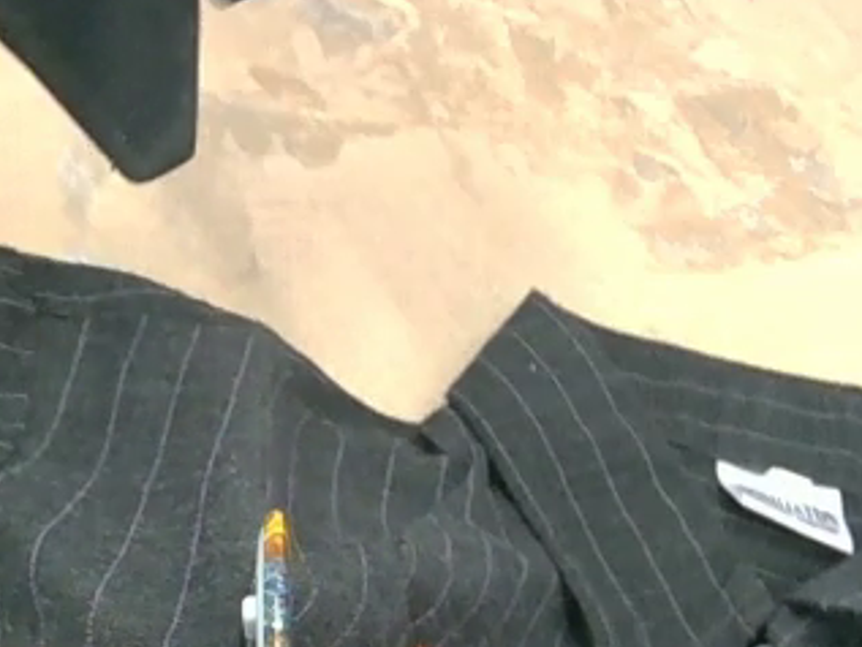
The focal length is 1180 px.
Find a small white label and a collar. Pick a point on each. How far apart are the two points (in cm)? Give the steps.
Small white label: at (798, 504), depth: about 30.0 cm
Collar: at (607, 414), depth: about 29.1 cm
Offset across the image: about 5.6 cm
Depth offset = 30.0 - 29.1 = 0.9 cm
Straight-line distance = sqrt(offset across the image^2 + depth offset^2) = sqrt(5.6^2 + 0.9^2) = 5.7 cm
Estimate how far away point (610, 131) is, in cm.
37.9
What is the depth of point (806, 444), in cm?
31.2
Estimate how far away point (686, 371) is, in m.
0.32
